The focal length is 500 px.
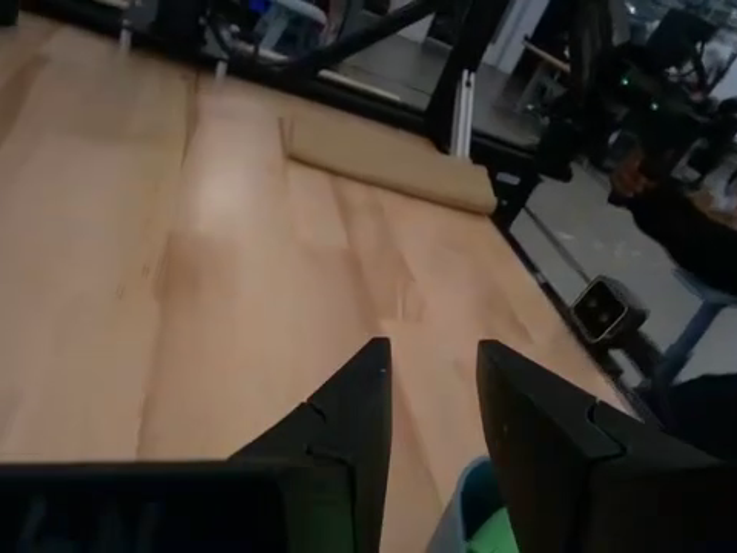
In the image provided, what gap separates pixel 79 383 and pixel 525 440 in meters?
0.213

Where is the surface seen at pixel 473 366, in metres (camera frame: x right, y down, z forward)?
(0.073, 0.062, 0.340)

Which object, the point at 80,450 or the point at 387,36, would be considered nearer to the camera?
the point at 80,450

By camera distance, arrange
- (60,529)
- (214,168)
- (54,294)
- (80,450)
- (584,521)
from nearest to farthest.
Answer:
(60,529)
(584,521)
(80,450)
(54,294)
(214,168)

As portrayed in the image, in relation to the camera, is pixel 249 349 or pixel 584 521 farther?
pixel 249 349

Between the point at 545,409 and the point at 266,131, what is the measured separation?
51.1 centimetres

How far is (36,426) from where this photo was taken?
20.2cm

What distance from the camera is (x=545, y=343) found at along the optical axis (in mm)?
402

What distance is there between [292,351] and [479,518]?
0.141 metres

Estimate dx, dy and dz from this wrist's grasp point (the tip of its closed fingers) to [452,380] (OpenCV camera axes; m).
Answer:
(0.039, 0.047, 0.211)

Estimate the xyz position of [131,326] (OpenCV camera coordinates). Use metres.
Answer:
(-0.121, 0.026, 0.260)

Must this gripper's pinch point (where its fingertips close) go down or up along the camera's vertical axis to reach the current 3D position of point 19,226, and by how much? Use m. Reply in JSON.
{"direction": "up", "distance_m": 0.048}

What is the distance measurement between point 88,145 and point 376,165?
0.911ft

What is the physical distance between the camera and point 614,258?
120.98 inches

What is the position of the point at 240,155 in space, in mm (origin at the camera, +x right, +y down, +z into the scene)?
(-117, -110, 461)

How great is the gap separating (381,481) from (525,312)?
36.9 cm

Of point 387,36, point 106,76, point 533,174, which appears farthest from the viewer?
point 533,174

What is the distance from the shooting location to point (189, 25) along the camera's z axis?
1.964 ft

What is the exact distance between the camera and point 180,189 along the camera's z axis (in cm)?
37.7

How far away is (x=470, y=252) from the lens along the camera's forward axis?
0.483 metres

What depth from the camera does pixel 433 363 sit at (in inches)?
12.89

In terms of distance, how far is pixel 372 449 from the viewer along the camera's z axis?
0.231 feet

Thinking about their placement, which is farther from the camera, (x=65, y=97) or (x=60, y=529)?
(x=65, y=97)

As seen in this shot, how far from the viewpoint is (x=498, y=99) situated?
4.183 metres

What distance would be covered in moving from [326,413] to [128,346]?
0.211 m

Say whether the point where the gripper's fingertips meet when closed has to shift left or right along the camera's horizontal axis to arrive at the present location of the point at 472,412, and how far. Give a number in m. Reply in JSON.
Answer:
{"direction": "right", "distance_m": 0.049}

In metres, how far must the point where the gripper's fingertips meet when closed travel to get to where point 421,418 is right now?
0.186
